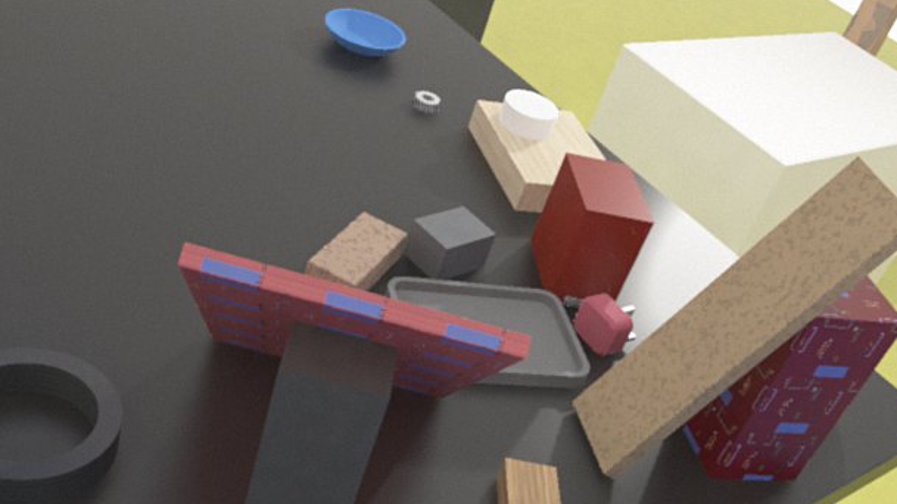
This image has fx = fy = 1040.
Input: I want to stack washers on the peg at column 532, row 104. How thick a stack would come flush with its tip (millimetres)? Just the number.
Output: 23
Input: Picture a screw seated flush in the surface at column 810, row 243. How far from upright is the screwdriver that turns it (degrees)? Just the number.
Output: 63
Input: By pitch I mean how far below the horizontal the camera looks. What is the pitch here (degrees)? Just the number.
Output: 33
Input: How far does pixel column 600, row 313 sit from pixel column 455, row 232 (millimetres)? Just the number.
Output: 132
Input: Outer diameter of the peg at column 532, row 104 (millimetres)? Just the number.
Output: 54
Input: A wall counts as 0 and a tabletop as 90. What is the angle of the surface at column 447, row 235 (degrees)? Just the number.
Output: 90
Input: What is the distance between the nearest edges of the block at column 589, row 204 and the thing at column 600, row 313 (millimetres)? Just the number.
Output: 17
